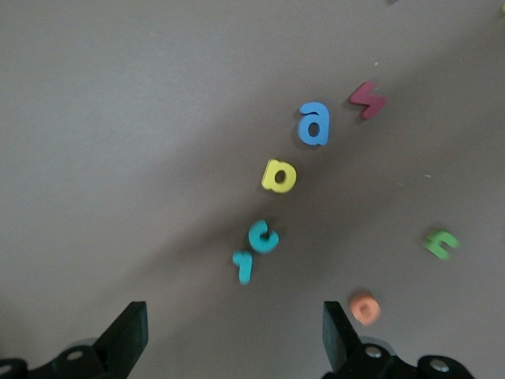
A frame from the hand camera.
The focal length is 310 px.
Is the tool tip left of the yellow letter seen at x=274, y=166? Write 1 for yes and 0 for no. 1
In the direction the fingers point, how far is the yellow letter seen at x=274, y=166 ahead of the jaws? 91 mm
